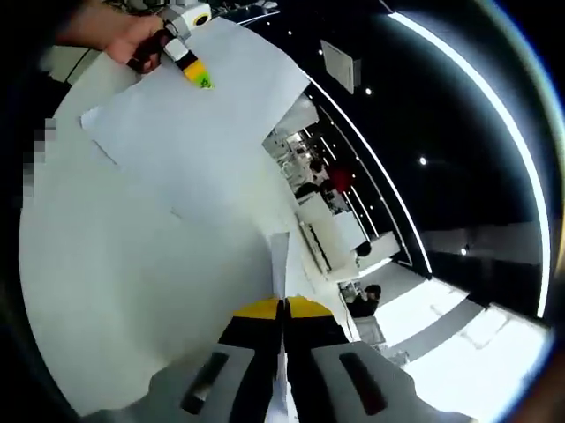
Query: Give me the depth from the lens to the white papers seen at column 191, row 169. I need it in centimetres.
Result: 22.7
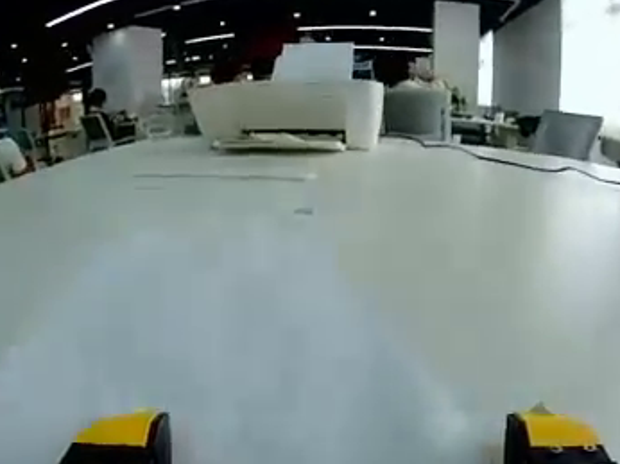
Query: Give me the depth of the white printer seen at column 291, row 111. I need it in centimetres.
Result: 79.0
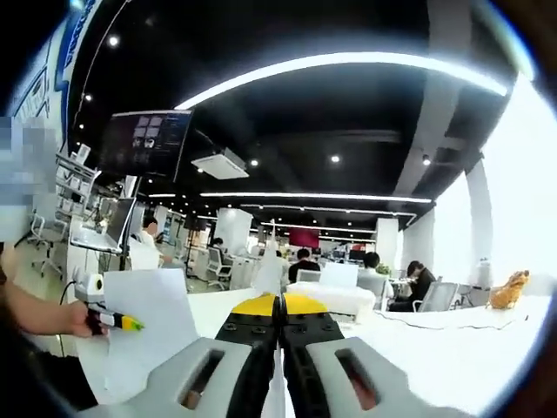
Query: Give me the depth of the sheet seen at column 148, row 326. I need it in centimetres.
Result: 24.0
